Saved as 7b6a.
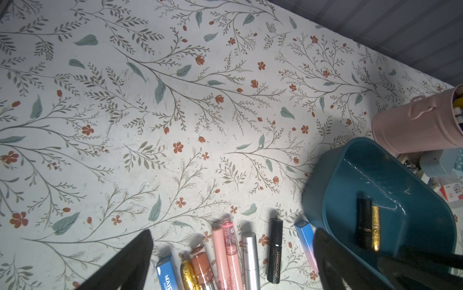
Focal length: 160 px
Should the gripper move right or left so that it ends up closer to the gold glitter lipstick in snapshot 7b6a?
right

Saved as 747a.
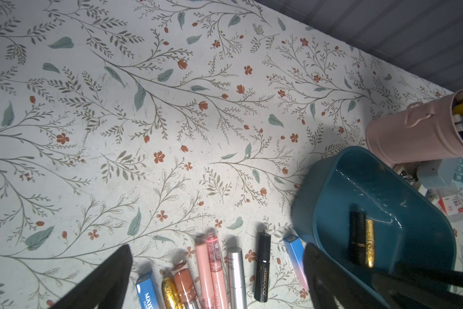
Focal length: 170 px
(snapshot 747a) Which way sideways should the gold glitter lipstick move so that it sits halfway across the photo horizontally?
left

